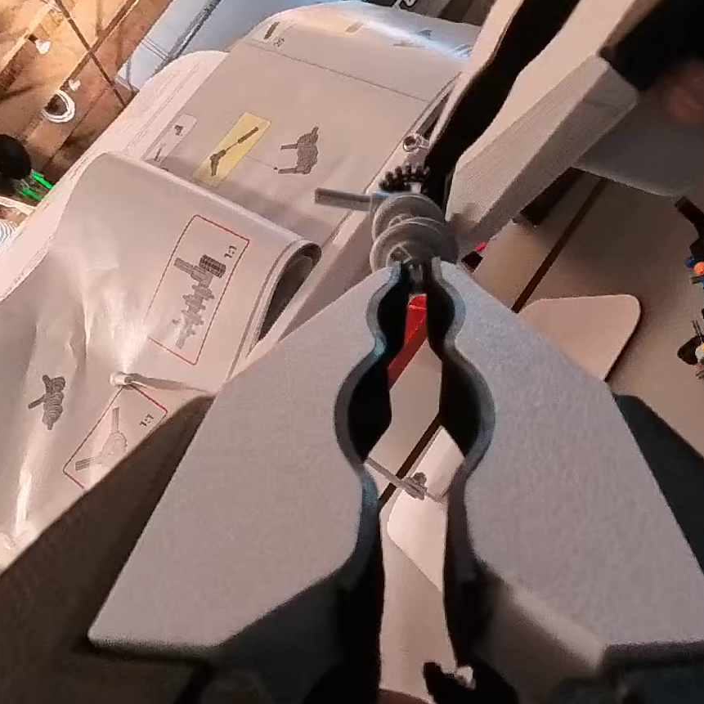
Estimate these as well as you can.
Prompt: In the actual world, the grey axle assembly at (408, 233) is how far from the spot at pixel (484, 87)?
A: 5.5 cm
B: 1.4 cm
C: 2.8 cm
Response: A: 5.5 cm

Prompt: In the actual world, the spot at pixel (392, 337) is how far from the spot at pixel (392, 141)?
A: 31.6 cm
B: 68.8 cm
Response: A: 31.6 cm

Prompt: In the actual world, the spot at pixel (136, 172) is how far from the spot at pixel (249, 573)?
A: 87.9 cm
B: 42.9 cm
Response: B: 42.9 cm

Prompt: In the actual world, the spot at pixel (540, 304) is how far from the spot at pixel (235, 184)?
A: 17.7 cm
B: 25.7 cm
C: 12.2 cm
D: 8.4 cm
Response: B: 25.7 cm

Prompt: Seen from the camera, which is farther off, the spot at pixel (540, 304) or the grey axle assembly at (408, 233)?
A: the spot at pixel (540, 304)
B: the grey axle assembly at (408, 233)
Response: A: the spot at pixel (540, 304)

Prompt: Could you estimate how far the spot at pixel (235, 184) is from the camera?
A: 44.6 cm
B: 27.5 cm
Response: A: 44.6 cm

Prompt: So how far away from us is the spot at pixel (484, 87) in this picture?
A: 17.5 cm
B: 11.6 cm
Response: A: 17.5 cm

Prompt: Check if the spot at pixel (136, 172) is closer to camera than the spot at pixel (392, 337).
A: Yes
B: No
Response: B: No

